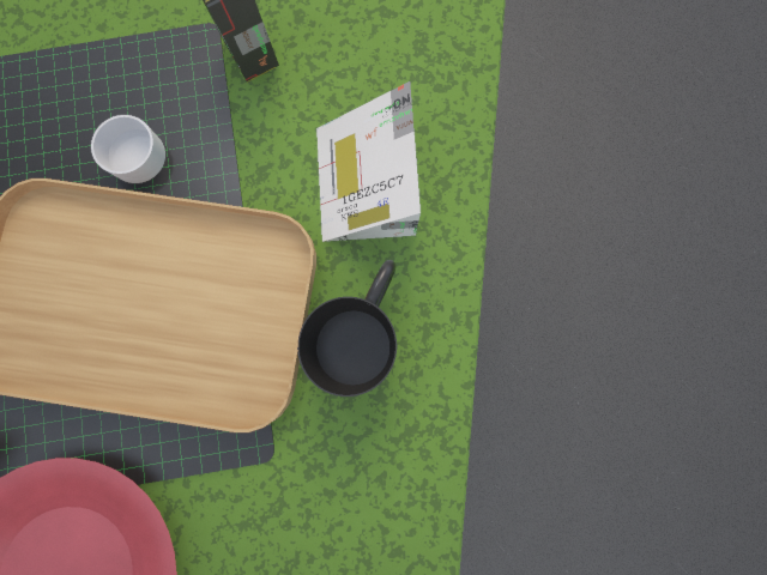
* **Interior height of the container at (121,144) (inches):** 0.8
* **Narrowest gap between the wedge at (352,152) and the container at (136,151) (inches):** 5.3
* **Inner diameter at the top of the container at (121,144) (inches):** 1.9
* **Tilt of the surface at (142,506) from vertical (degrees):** 75
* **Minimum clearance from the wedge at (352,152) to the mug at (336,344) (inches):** 1.1
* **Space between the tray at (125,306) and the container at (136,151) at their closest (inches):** 0.4
